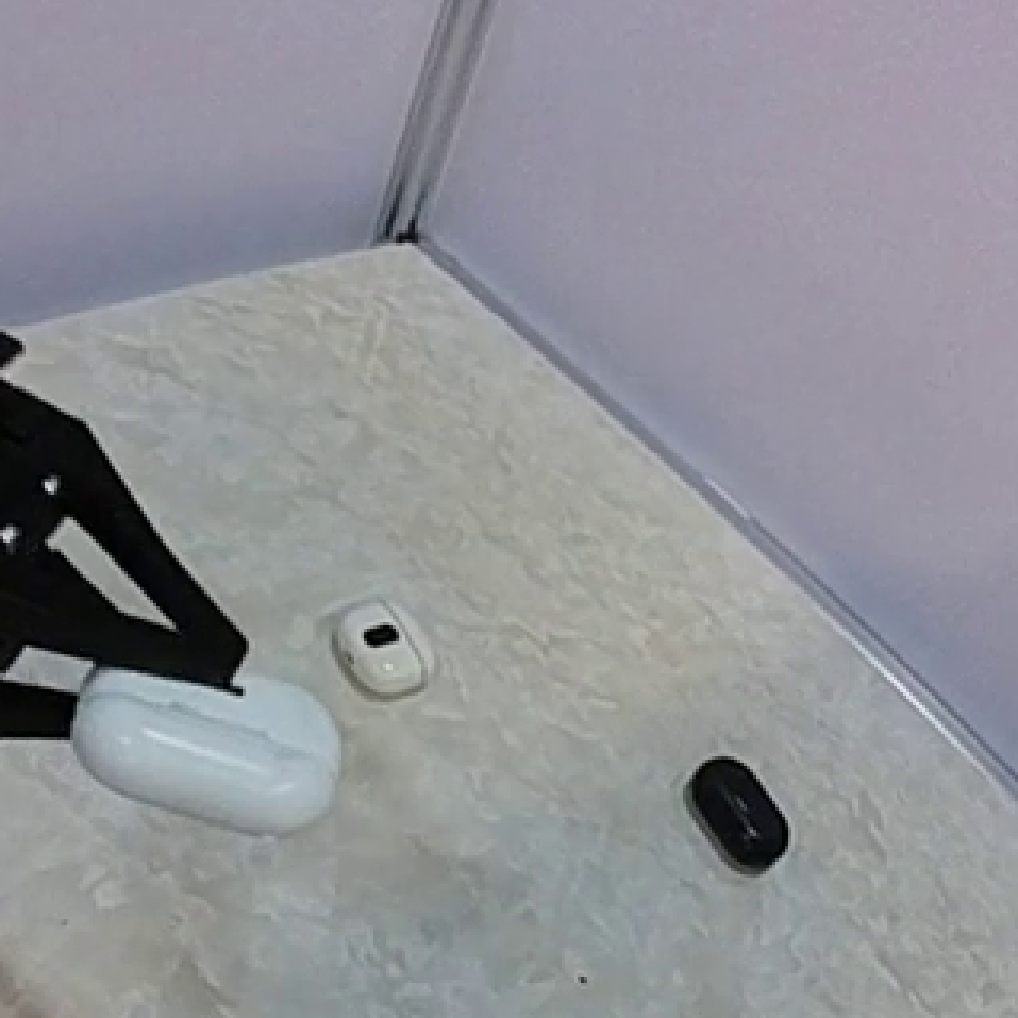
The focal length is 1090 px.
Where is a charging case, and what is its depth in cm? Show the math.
Pixel: (250, 764)
Opposite edges: (78, 715), (337, 773)
Size in pixels = sqrt((337 - 78)**2 + (773 - 715)**2) = 265 px
Physical size ~ 6.4 cm
Depth = focal length * physical size / size in pixels = 1090 * 6.4 / 265 = 26.3 cm
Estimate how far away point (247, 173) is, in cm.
80.1
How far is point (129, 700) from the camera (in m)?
0.249
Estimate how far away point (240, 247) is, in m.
0.853
